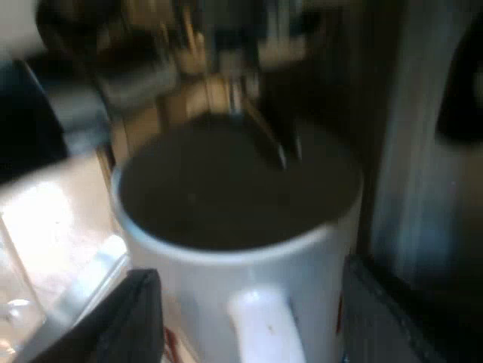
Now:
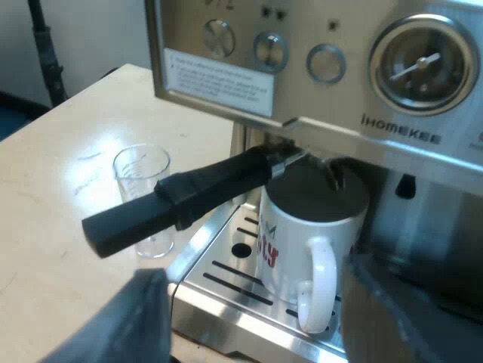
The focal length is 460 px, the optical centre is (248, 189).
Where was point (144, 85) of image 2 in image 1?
hidden
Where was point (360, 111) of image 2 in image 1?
out of view
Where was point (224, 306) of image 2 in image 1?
out of view
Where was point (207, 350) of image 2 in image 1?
out of view
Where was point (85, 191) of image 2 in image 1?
out of view
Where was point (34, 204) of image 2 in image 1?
out of view
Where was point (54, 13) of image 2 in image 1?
out of view
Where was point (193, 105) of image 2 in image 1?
out of view
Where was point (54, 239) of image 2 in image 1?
out of view
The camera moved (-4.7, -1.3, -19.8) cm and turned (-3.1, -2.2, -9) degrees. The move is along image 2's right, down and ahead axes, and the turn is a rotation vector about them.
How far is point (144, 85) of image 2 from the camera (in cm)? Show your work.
Match in image 1: hidden, so can't triangulate
Estimated depth ≈ 75.8 cm
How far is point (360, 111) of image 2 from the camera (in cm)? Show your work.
Match in image 1: out of view, so can't triangulate
Estimated depth ≈ 23.5 cm
